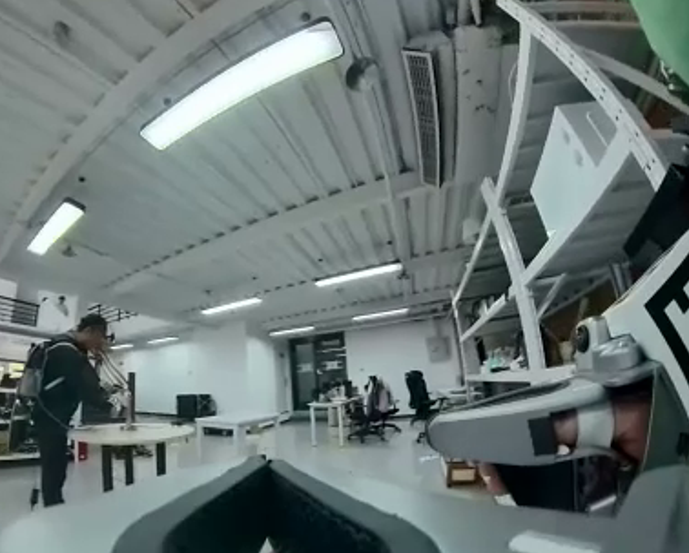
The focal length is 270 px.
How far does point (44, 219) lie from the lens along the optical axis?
6.100ft

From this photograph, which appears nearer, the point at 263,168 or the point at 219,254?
the point at 263,168

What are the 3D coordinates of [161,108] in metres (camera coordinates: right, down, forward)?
(-1.155, -1.235, 1.520)

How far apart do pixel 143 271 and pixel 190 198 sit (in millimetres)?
1890

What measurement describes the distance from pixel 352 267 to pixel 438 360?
2887mm

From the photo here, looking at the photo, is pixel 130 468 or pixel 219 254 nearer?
pixel 130 468

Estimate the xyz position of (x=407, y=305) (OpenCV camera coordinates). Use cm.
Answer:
(134.2, 59.5, 600.2)

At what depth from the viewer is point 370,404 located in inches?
186.34

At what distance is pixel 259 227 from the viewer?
3.01 metres

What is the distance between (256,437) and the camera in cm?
411.0

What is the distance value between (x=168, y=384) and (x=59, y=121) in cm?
539.4

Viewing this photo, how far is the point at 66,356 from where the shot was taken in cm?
108.2

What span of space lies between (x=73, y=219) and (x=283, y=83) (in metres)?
2.04

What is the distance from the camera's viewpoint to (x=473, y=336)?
9.754 feet

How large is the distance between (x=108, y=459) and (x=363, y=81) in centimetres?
283.0

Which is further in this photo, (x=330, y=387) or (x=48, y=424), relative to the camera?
(x=330, y=387)

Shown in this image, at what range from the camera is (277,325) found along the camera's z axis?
5783 mm

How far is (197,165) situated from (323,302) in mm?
3999

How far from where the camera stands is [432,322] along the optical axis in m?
6.04

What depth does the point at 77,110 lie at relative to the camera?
3.968 ft

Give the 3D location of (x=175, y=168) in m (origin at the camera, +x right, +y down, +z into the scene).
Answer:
(-1.377, -0.995, 2.044)

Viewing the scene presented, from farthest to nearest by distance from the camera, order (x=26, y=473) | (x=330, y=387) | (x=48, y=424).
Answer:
(x=330, y=387), (x=26, y=473), (x=48, y=424)

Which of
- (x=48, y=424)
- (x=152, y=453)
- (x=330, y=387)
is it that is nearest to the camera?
(x=48, y=424)
